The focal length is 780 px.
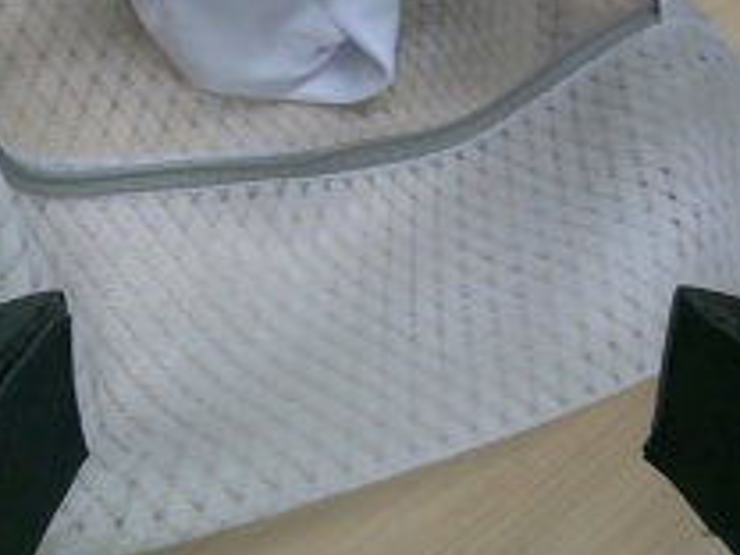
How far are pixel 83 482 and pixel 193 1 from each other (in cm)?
9.9

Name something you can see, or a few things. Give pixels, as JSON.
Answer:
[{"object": "white mesh laundry bag", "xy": [339, 286]}]

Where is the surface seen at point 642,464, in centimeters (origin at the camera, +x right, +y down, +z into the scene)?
(7.1, 4.9, 21.0)

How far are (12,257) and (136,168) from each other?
0.187 feet

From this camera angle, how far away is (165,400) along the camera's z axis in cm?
15.4

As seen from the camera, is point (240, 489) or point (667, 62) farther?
point (667, 62)

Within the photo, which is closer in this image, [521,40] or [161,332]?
[161,332]

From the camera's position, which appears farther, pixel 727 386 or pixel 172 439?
pixel 172 439

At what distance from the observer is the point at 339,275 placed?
0.185 m

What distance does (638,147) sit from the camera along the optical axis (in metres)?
0.198

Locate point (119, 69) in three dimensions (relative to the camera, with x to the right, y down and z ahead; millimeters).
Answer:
(-58, -48, 175)

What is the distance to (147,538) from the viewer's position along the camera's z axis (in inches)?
5.26

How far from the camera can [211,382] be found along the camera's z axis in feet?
0.526

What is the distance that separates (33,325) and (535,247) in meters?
0.132

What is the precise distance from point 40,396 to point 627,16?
0.192 m

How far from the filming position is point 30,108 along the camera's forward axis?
163 millimetres

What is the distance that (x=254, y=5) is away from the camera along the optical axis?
16.6 centimetres

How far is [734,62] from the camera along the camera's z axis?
21.9 cm
